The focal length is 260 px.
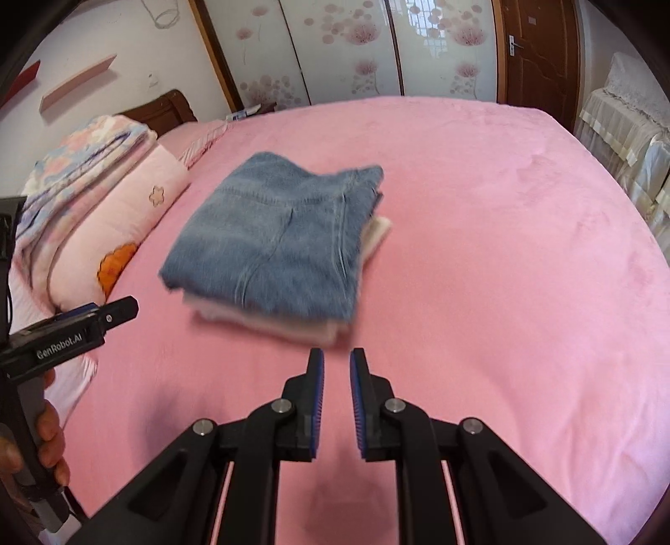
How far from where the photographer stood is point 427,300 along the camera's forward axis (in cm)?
32.7

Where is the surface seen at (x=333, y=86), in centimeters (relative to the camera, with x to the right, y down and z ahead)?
(-1.6, -146.6, 144.3)

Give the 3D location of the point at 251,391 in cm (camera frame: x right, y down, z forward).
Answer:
(-10.7, 13.0, 29.8)

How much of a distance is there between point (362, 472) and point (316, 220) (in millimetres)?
294

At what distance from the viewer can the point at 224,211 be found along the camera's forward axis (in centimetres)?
32.7

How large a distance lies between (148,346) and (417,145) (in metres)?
0.787

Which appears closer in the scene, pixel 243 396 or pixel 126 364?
pixel 243 396

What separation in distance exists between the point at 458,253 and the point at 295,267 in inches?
9.83

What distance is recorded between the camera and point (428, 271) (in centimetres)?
35.5

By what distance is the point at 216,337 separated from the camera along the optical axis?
0.366 meters

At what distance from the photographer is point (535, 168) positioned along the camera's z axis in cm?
46.0

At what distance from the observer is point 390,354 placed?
29.1 centimetres

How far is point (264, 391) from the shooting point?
294 mm

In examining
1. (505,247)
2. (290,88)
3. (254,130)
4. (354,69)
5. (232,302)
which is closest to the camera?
(232,302)

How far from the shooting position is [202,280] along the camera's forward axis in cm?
28.6

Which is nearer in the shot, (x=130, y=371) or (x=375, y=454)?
(x=375, y=454)

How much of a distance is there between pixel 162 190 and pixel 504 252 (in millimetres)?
910
